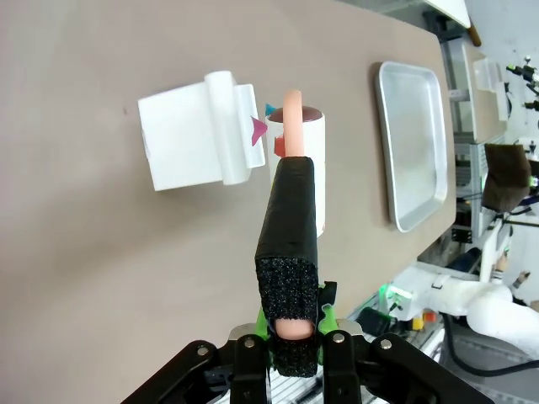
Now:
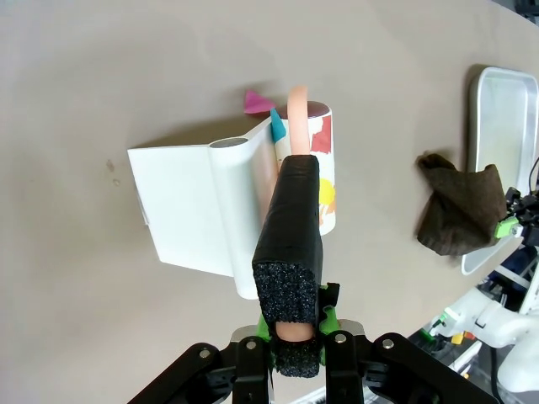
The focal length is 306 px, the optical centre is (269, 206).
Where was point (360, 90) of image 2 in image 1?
[289, 76]
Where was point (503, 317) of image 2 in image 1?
[453, 284]
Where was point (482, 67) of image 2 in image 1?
[381, 63]
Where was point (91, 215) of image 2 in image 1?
[105, 149]
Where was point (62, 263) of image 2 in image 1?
[75, 190]
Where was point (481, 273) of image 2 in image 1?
[420, 242]
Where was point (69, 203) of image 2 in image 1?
[89, 138]
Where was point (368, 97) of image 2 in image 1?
[295, 81]
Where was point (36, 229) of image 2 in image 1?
[58, 159]
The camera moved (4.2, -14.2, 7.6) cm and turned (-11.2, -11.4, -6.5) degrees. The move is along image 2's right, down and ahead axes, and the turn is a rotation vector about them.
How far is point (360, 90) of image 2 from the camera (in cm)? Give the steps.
In image 1: (289, 76)
Lens distortion: too large to triangulate
Depth by eye ~ 28.5 cm
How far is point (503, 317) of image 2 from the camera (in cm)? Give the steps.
In image 1: (453, 284)
Lens distortion: too large to triangulate
Depth by eye ~ 60.9 cm
